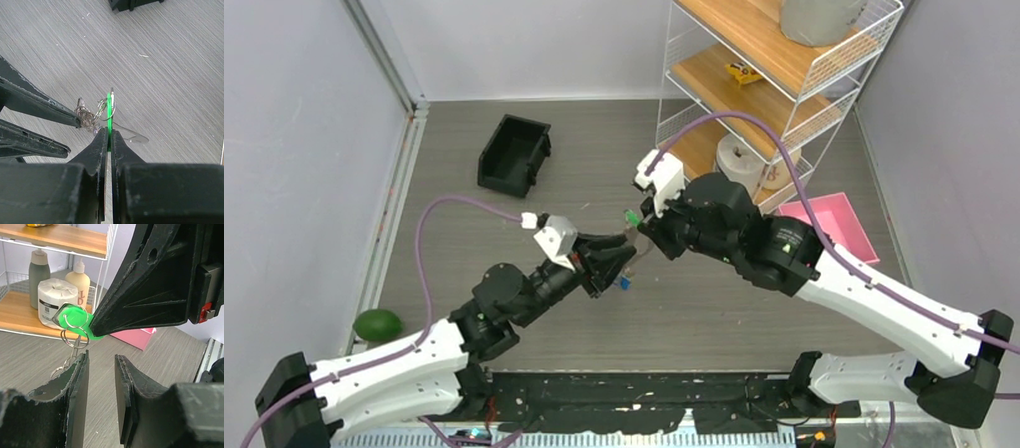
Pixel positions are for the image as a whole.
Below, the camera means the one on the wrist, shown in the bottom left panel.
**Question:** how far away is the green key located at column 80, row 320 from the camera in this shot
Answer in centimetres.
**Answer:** Approx. 15.2 cm

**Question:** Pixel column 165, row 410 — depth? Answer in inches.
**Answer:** Approx. 1.7 in

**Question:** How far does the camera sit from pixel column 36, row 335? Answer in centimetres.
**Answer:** Approx. 50.8 cm

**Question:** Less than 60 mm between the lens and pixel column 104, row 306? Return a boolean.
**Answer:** False

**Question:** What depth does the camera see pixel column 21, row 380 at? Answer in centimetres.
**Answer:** Approx. 39.7 cm

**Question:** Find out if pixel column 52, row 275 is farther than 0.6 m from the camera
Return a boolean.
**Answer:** True

